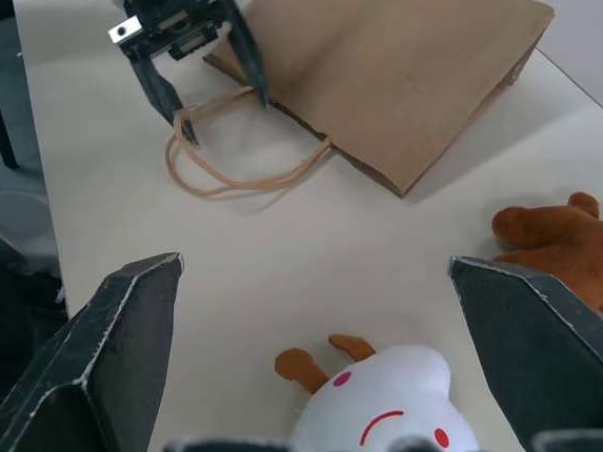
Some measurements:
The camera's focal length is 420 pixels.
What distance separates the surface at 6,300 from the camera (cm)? approximately 32.6 cm
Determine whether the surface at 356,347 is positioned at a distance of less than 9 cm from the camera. no
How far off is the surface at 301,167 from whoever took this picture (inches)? approximately 11.3 in
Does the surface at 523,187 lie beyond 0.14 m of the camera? yes
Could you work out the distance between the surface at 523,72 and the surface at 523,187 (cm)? approximately 11.2 cm
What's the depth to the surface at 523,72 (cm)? approximately 33.5 cm
